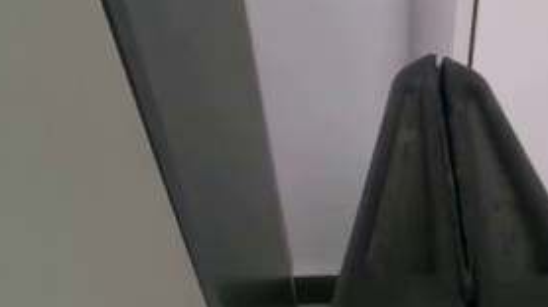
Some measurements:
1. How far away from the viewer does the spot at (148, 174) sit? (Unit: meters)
0.475 m
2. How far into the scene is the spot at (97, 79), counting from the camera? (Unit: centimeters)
42.6 cm
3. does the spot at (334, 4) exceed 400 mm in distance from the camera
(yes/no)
yes
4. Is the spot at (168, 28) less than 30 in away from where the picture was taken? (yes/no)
yes
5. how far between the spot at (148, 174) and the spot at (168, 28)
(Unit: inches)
4.1 in
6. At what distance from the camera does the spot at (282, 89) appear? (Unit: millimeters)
785 mm
